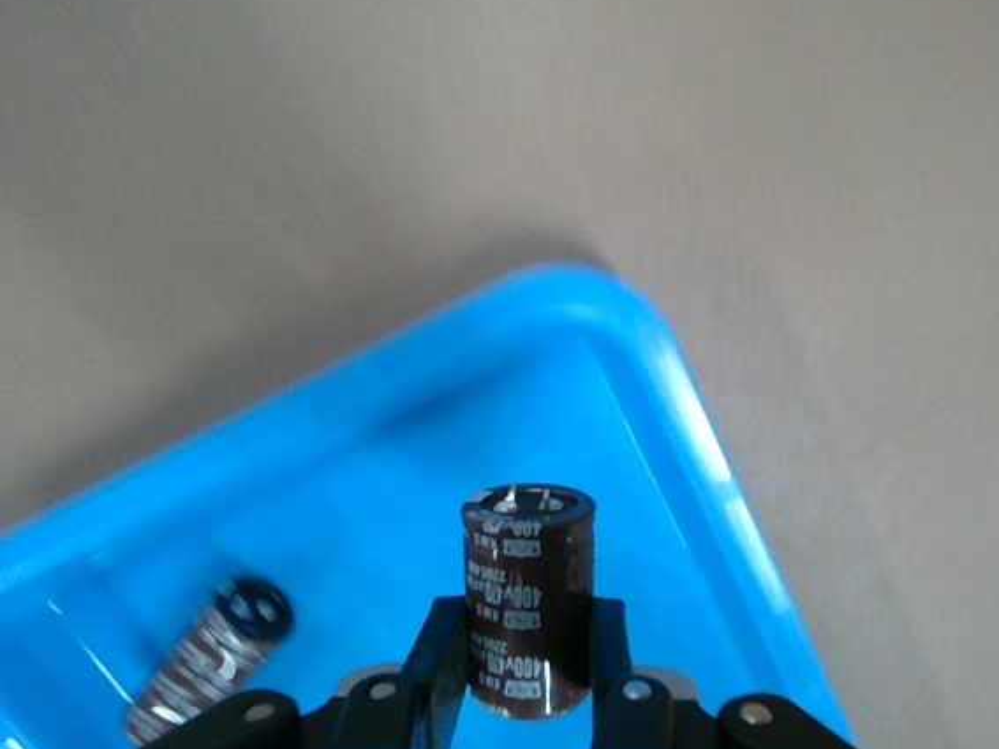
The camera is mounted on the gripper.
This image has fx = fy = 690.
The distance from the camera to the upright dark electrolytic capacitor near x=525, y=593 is 139 millimetres.
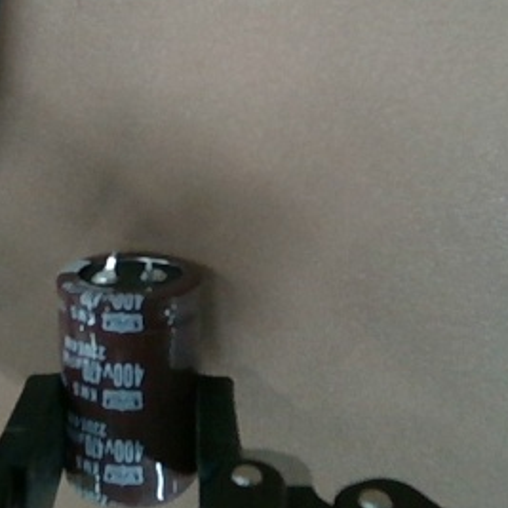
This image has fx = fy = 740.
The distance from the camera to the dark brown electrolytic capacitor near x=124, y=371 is 139 millimetres.
